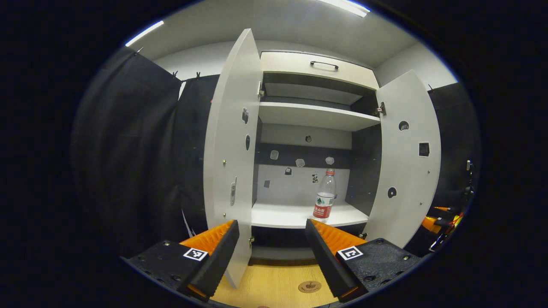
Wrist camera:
Depth estimate for the dark handle at pixel [324, 64], please.
approximately 0.409 m

What is the true 3D distance from the dark handle at pixel [324, 64] to the surface at [309, 144]?
approximately 0.455 m

How much distance separates the camera from the surface at [358, 171]?
approximately 0.583 m

what is distance of the surface at [309, 144] to the camera
approximately 0.694 m

